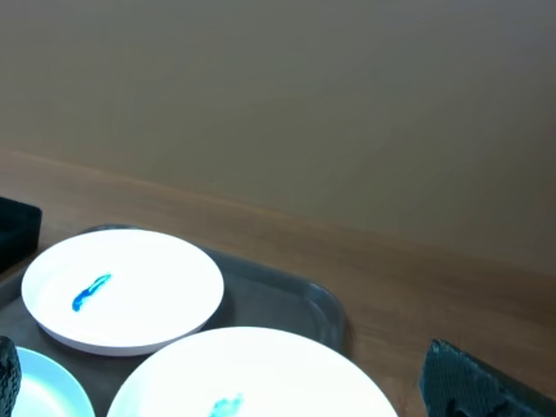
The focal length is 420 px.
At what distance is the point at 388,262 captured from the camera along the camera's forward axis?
558 millimetres

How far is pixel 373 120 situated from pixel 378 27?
0.371ft

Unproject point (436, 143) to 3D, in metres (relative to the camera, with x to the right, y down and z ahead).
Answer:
(0.201, -0.083, 0.569)

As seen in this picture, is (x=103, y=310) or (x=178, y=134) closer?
(x=103, y=310)

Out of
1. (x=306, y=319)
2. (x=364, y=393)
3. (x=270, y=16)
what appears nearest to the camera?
(x=364, y=393)

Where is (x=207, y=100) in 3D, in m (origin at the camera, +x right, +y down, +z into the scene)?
(-0.102, -0.155, 0.590)

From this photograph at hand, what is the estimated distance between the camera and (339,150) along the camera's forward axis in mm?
590

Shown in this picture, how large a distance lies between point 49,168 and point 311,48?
1.449ft

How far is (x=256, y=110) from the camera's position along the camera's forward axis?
0.585 m

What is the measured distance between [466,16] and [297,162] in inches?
10.31

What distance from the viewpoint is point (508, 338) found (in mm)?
456

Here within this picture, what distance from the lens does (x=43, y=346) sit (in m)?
0.309

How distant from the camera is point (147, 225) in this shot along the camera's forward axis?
0.525m

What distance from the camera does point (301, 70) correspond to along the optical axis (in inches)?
21.92

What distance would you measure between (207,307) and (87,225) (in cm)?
22.0

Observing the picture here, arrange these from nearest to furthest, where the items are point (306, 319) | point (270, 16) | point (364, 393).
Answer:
point (364, 393) < point (306, 319) < point (270, 16)

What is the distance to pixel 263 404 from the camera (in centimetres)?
30.5

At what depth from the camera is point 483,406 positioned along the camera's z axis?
0.260ft

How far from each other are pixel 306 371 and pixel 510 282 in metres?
0.367

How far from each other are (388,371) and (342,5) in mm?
413

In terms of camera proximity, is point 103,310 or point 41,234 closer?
point 103,310

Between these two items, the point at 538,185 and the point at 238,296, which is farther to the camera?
the point at 538,185

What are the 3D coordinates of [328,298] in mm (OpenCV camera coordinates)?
(49, 91, 435)
